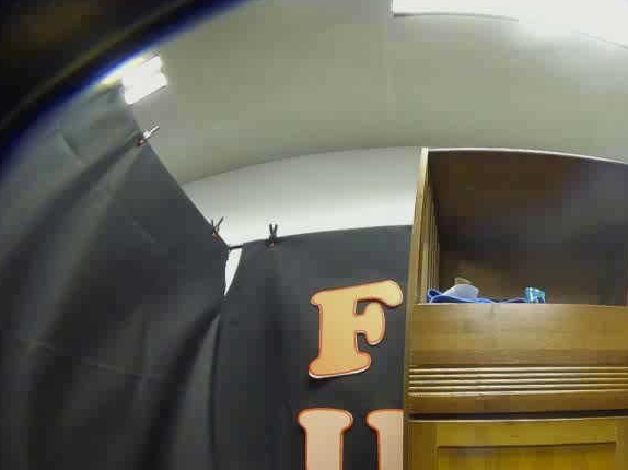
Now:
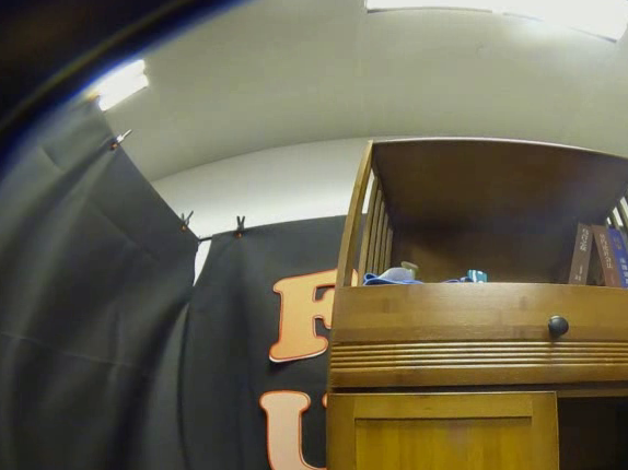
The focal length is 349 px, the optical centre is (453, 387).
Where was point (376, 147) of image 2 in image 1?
[432, 155]
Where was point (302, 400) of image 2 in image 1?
[344, 418]
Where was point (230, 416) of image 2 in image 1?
[264, 433]
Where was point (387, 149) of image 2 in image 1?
[443, 158]
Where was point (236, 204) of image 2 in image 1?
[266, 213]
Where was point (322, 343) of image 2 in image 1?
[365, 360]
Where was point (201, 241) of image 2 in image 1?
[232, 249]
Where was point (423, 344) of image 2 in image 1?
[508, 368]
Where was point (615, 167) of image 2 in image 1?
out of view
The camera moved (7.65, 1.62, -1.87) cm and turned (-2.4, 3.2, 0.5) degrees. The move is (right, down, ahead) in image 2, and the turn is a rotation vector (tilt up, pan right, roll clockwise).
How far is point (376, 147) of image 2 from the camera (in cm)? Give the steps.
Match in image 1: (432, 155)
Lens distortion: too large to triangulate
Depth by eye: about 55.6 cm
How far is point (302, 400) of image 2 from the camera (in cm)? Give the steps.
Match in image 1: (344, 418)
Lens distortion: too large to triangulate
Depth by eye: about 88.5 cm
